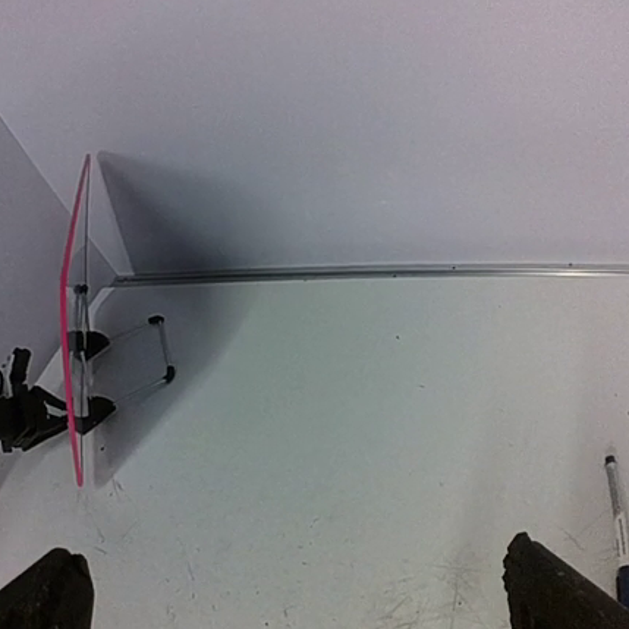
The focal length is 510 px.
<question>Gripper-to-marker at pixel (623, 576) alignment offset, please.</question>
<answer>256 mm right, 221 mm down</answer>
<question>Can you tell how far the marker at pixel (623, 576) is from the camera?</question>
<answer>Approximately 303 mm</answer>
